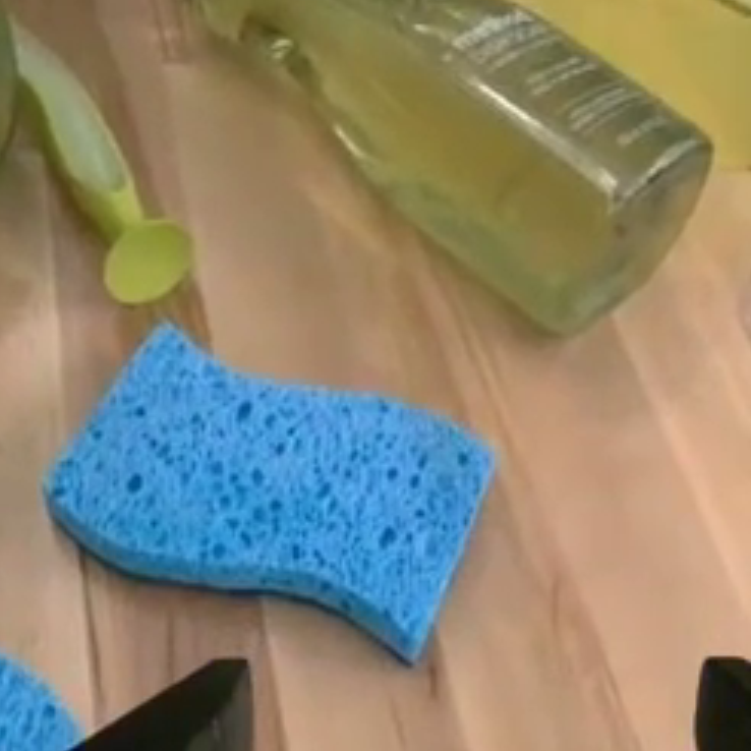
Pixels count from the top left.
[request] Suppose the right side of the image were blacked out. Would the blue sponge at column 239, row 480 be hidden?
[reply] No
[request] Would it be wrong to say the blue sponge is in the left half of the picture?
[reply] No
